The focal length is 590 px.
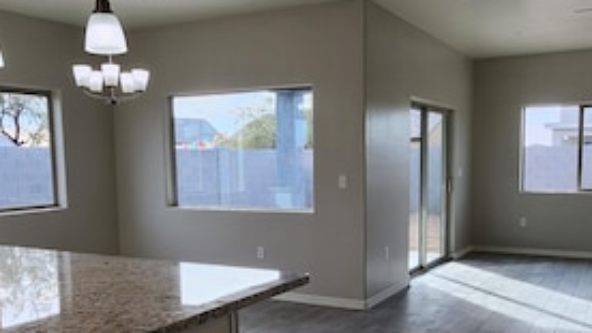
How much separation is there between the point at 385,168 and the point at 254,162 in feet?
4.60

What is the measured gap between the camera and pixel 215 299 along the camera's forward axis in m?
1.98

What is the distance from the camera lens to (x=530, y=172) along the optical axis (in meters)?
8.33

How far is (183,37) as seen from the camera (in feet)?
21.4

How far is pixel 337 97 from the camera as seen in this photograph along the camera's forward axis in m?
5.52

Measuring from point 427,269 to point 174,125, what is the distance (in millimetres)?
3503

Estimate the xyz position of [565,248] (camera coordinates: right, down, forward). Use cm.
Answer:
(382, 116, 803)

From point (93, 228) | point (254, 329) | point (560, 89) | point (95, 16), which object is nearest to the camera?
point (95, 16)

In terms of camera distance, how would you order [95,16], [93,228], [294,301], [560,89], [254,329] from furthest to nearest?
[560,89] > [93,228] > [294,301] > [254,329] > [95,16]

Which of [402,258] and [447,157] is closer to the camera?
[402,258]

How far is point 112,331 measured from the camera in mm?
1654

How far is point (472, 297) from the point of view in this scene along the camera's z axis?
18.9ft

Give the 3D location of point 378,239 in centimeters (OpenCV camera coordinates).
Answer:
(82, 72, 569)

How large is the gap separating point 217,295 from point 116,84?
132 inches

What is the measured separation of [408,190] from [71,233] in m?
3.71

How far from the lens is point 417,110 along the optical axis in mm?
7103

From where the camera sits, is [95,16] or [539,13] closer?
[95,16]

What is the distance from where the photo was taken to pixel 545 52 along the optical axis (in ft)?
26.5

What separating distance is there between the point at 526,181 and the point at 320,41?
437 cm

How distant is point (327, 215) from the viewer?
565cm

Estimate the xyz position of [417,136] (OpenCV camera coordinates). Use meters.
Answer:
(1.49, -0.35, 7.14)

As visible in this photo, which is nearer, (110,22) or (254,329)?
(110,22)

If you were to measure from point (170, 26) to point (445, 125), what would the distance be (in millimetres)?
3683
